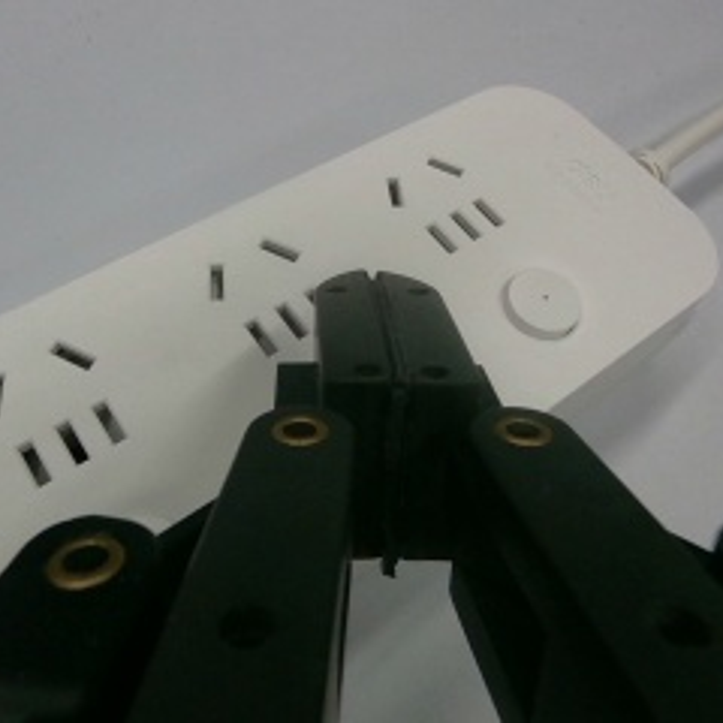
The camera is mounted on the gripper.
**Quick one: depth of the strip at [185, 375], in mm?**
110 millimetres

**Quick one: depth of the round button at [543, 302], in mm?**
124 millimetres

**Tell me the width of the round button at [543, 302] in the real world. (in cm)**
1.5 centimetres

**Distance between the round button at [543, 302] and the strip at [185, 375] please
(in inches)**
2.7 inches

